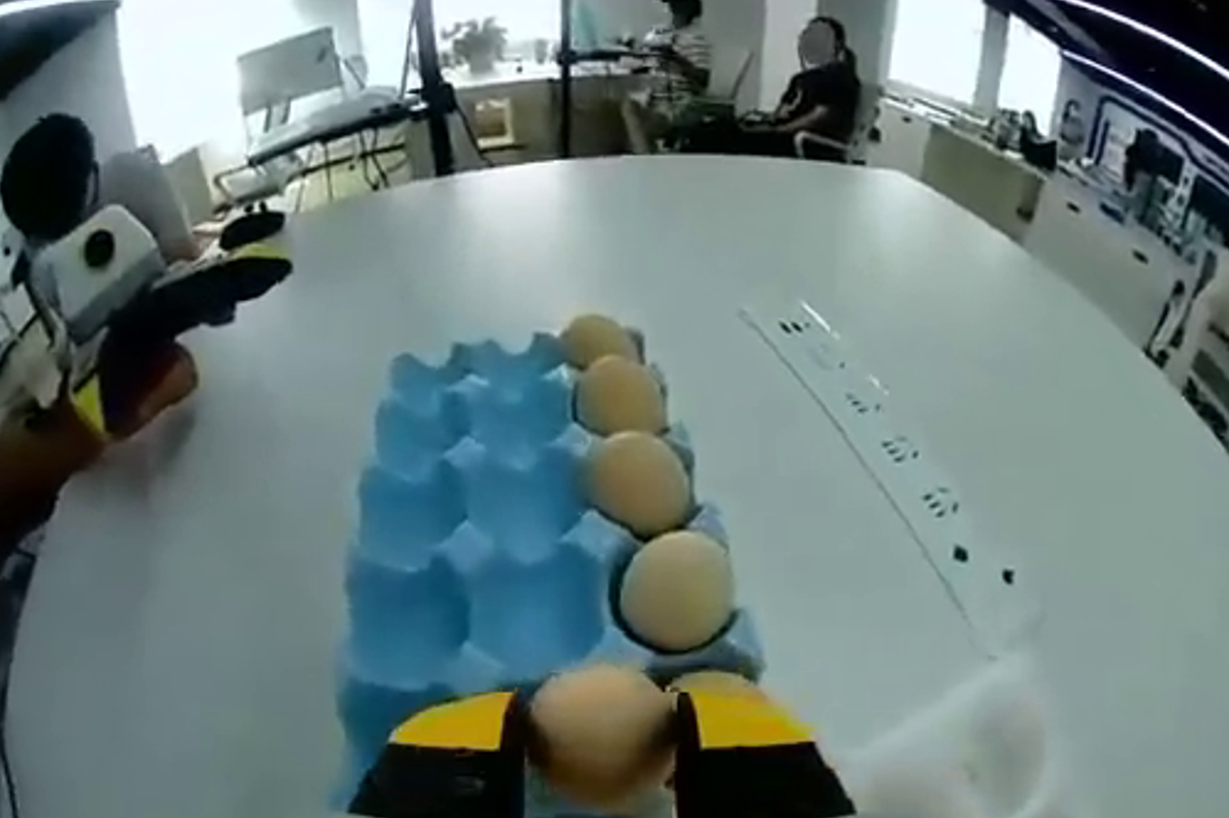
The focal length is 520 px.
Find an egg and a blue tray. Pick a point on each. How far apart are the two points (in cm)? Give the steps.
Egg: at (678, 590), depth ~ 16.4 cm
Blue tray: at (481, 560), depth ~ 18.0 cm
Difference across the image ~ 6.8 cm
Depth difference = 18.0 - 16.4 = 1.6 cm
Distance = sqrt(difference across the image**2 + depth difference**2) = sqrt(6.8**2 + 1.6**2) = 7.0 cm
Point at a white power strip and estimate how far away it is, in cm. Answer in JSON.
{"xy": [979, 572], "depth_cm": 21.0}
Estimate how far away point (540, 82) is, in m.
1.693
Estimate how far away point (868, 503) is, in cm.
24.2
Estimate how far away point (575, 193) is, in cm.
55.1
